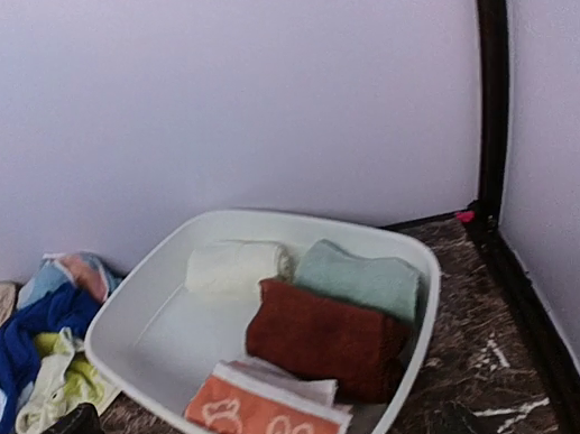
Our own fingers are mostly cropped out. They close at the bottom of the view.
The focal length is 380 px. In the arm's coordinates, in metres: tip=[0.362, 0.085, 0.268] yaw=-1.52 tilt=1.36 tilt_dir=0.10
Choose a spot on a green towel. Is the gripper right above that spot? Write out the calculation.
Green towel: pixel (383, 285)
Going straight down, the gripper lands: below the image
Error right in the image ≈ 0.070 m
Error up in the image ≈ 0.221 m
Image right, in the arm's axes = (cos(yaw), sin(yaw)) = (cos(-1.52), sin(-1.52)) = (0.051, -0.999)
Image up, in the arm's axes = (-sin(yaw), cos(yaw)) = (0.999, 0.051)
Move = error right * image right + error up * image up = 0.070 * (0.051, -0.999) + 0.221 * (0.999, 0.051) = (0.224, -0.059) m
Target = tip + move = (0.362, 0.085) + (0.224, -0.059) = (0.586, 0.026) m
Length of the move = sqrt(0.224^2 + (-0.059)^2) = 0.232 m
Lined up (within 0.02 m)? 0.232 >= 0.02, so no
